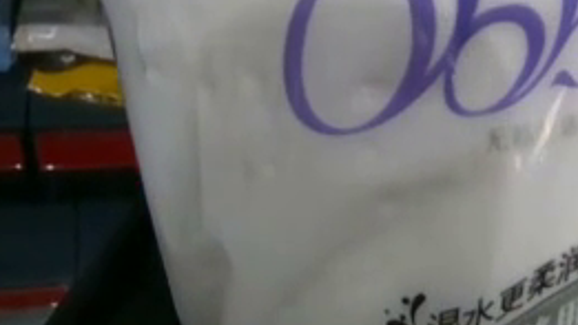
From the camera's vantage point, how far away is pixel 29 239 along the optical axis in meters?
1.039

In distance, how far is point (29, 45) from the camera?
0.693m

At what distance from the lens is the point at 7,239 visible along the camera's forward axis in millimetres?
1035

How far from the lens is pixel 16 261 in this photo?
40.45 inches

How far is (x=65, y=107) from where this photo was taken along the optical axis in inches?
28.12

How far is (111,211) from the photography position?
3.477 ft

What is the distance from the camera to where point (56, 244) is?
1.041 m

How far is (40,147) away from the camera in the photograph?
0.712 metres

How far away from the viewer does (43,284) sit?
40.14 inches
